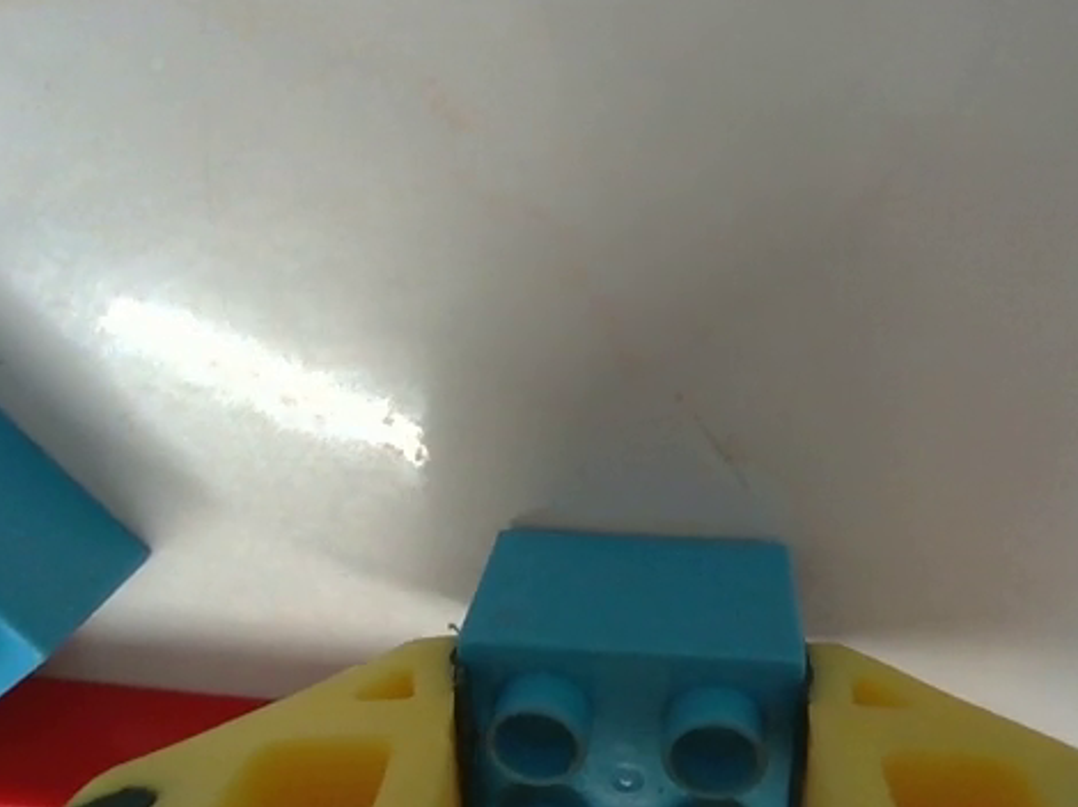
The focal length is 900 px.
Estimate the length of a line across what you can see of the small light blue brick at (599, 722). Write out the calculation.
Actual span ≈ 2.8 cm
Opposite edges: (465, 716), (802, 733)
Span in the image = √((802 - 465)² + (733 - 716)²) = 337 px
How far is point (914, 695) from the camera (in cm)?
7.9
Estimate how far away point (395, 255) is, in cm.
9.0
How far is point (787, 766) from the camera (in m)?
0.074
